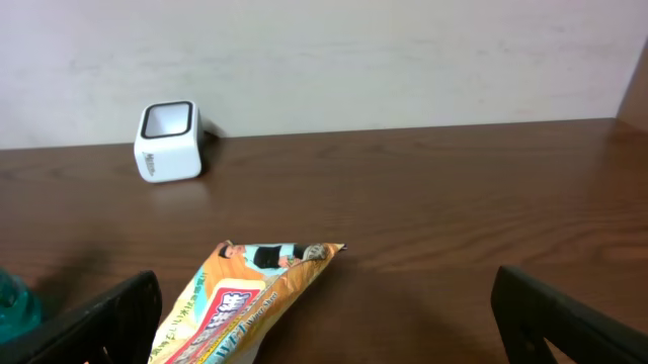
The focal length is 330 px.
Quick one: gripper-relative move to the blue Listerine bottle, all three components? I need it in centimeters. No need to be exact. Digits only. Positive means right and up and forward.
[-24, -12, 12]
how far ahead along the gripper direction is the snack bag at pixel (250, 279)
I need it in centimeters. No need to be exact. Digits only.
13
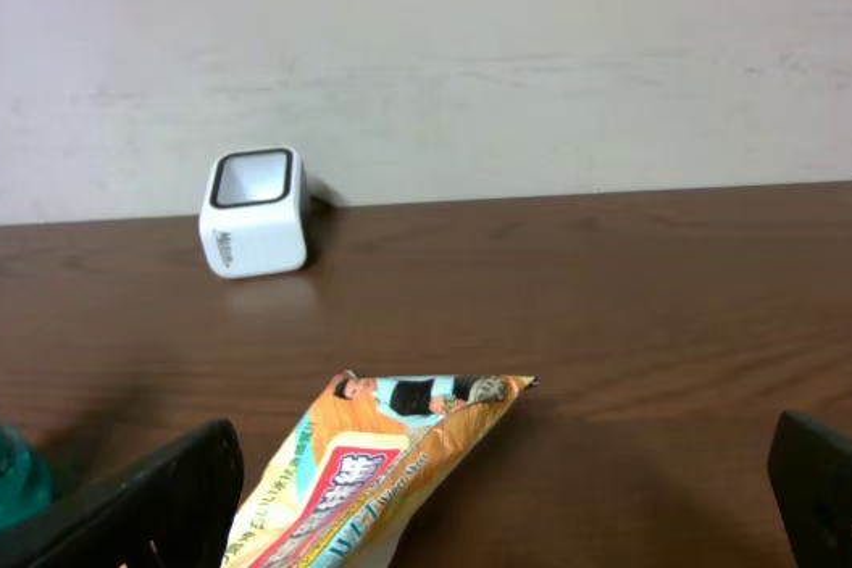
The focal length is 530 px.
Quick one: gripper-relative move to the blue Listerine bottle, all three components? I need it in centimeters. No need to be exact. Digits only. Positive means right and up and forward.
[-24, -13, 12]
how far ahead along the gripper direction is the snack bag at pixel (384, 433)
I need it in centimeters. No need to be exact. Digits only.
13
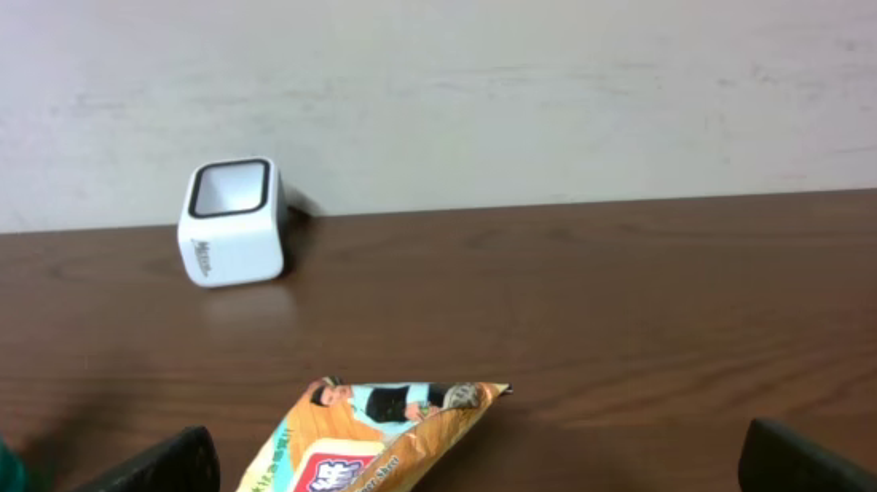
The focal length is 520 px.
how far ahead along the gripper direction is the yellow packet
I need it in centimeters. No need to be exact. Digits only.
13
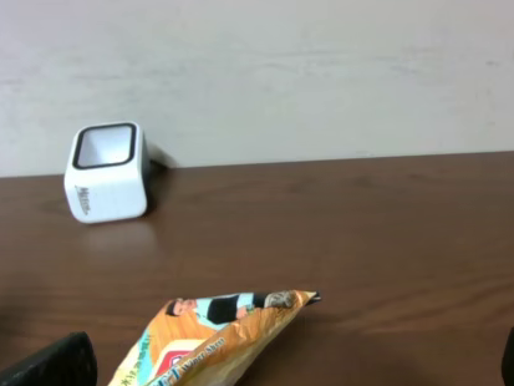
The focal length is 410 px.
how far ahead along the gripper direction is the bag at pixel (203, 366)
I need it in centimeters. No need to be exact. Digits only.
9
